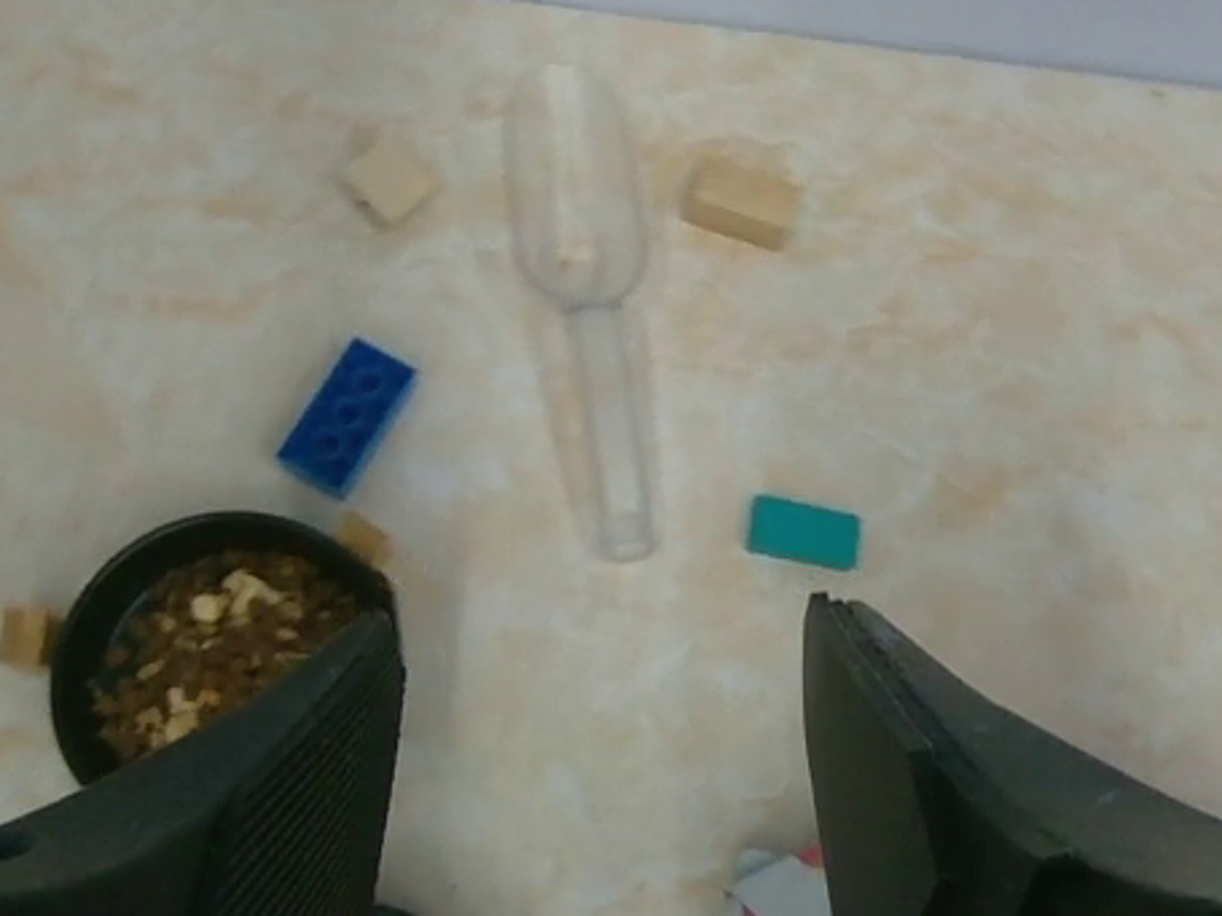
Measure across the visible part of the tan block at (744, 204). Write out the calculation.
Actual size: about 5.3 cm
Edge pixels: (687, 188), (793, 218)
Apparent size = sqrt((793 - 687)^2 + (218 - 188)^2) = 110 px
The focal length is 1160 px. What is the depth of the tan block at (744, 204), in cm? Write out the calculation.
Depth = focal length * actual size / apparent size = 1160 * 5.3 / 110 = 55.9 cm
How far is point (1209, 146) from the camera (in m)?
0.650
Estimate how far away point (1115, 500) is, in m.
0.577
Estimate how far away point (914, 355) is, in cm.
58.0
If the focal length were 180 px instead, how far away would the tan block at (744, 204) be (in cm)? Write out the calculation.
Depth = focal length * actual size / apparent size = 180 * 5.3 / 110 = 8.7 cm
